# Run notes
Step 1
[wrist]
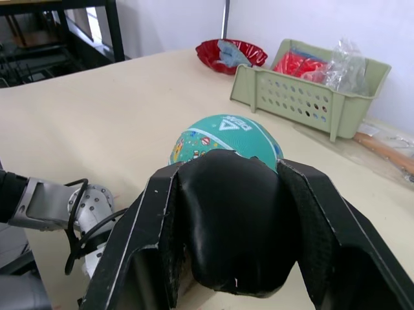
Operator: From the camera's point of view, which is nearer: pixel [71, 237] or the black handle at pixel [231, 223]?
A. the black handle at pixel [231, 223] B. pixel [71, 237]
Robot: A
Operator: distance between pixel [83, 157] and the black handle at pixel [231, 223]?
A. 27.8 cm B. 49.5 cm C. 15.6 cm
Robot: B
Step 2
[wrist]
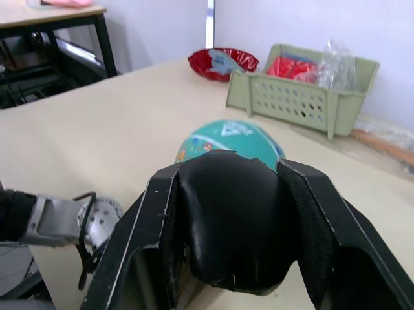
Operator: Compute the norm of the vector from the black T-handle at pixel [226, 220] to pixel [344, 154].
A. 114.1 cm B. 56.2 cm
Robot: B
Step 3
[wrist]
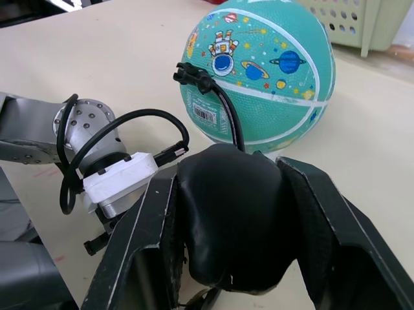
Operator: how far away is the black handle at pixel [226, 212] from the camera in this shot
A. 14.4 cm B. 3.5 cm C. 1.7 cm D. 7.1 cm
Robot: D
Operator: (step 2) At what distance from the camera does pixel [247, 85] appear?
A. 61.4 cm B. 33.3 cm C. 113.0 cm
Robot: A
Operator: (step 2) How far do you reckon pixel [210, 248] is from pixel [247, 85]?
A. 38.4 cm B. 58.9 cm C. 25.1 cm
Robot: B
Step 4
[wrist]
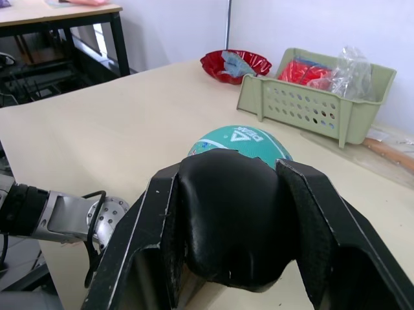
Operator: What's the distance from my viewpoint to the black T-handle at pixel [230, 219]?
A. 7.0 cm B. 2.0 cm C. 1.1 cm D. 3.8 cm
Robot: A
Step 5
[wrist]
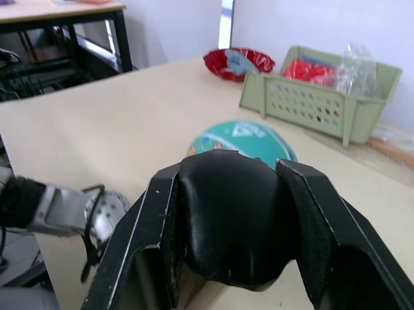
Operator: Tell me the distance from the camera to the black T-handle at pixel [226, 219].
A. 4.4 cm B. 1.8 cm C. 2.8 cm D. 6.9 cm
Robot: D
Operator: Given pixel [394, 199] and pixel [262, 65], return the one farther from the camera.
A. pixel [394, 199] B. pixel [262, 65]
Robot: B
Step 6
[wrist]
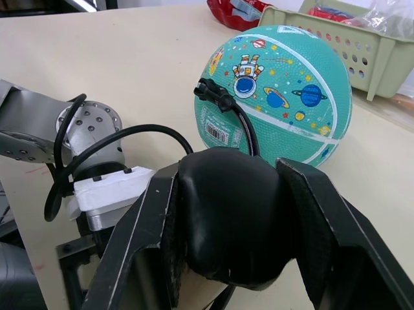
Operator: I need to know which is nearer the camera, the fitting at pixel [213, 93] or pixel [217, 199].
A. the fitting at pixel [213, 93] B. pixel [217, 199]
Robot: B
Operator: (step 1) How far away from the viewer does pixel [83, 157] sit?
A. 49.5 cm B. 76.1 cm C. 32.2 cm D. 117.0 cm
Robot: A
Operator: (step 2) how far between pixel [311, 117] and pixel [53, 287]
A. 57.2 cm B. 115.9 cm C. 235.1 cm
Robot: A
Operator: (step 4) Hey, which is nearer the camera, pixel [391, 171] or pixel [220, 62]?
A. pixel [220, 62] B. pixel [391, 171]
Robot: B
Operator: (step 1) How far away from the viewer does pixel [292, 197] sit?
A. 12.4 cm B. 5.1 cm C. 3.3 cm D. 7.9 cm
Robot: D
